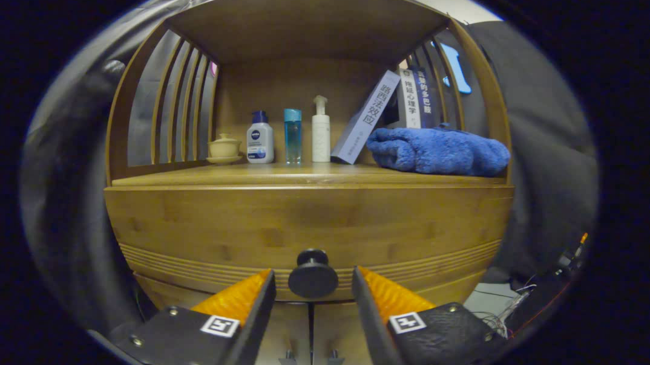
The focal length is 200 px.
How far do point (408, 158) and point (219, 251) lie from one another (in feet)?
0.730

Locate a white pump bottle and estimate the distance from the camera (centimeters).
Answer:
[320, 130], 45.6 centimeters

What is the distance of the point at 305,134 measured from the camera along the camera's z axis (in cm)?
50.8

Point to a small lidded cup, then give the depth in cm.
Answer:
(224, 148), 39.4 cm

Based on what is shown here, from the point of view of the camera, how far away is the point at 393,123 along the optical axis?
0.421 meters

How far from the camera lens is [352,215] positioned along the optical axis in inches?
6.80

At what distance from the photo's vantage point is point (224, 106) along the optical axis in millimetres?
473

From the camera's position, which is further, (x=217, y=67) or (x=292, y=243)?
(x=217, y=67)

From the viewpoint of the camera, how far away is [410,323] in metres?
0.057

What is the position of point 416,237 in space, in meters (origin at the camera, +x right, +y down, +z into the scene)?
(0.096, 0.064, 0.184)

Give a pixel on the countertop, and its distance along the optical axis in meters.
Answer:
(298, 176), 0.171 meters

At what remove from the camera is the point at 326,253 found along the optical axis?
0.174m

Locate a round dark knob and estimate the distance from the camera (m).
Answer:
(313,274), 0.123 m

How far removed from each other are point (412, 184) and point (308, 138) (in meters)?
0.378

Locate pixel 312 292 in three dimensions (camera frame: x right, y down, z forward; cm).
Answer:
(-0.8, 9.1, 12.4)

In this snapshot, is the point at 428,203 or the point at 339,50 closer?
the point at 428,203

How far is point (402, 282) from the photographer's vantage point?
18.3 cm

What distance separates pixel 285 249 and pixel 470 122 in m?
0.836

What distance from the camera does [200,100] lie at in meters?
0.373

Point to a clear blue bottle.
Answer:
[292, 135]

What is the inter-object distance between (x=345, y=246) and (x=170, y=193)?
0.602ft

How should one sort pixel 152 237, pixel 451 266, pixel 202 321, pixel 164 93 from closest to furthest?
1. pixel 202 321
2. pixel 152 237
3. pixel 451 266
4. pixel 164 93

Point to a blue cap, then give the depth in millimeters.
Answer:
[259, 116], 407 millimeters
